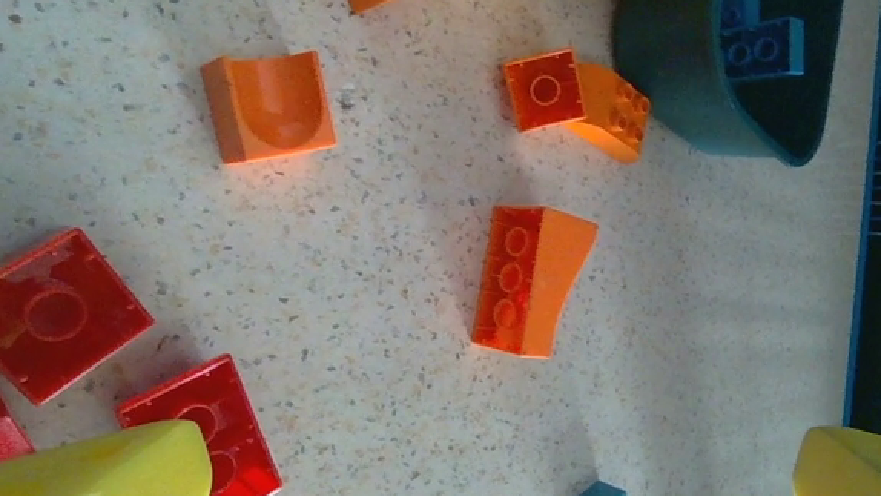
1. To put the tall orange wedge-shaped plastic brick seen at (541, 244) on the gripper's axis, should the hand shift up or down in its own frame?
down
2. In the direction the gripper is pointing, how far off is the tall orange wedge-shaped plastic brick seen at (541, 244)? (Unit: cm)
~15.6 cm
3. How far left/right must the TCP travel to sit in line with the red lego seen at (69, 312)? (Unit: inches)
4.2 in to the left
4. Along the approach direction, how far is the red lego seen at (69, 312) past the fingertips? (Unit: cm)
~5.3 cm
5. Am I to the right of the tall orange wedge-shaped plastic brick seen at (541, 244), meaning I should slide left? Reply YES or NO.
NO
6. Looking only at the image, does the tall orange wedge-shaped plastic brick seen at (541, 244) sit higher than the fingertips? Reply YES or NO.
YES
